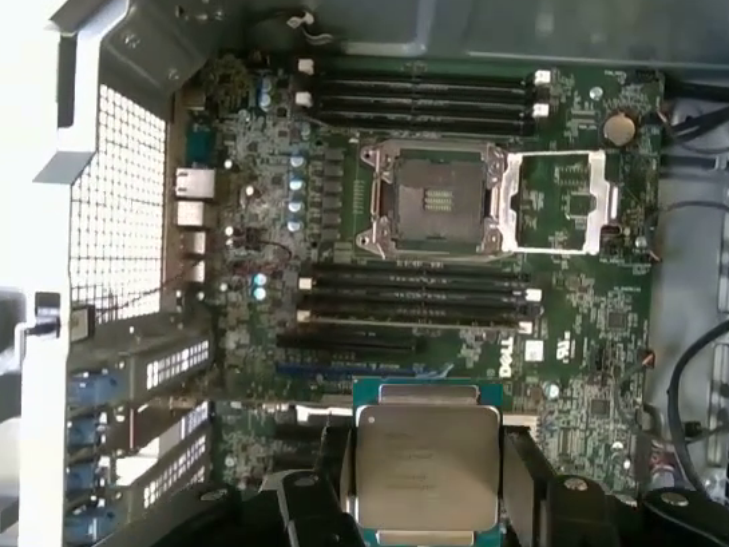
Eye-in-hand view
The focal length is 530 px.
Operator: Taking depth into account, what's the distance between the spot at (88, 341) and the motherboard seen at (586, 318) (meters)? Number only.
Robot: 0.288
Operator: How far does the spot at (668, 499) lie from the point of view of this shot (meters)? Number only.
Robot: 0.103
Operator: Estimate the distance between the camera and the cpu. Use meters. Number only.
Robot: 0.156
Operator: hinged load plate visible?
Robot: yes
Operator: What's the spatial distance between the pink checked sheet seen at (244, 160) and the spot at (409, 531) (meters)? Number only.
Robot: no pink checked sheet in this image
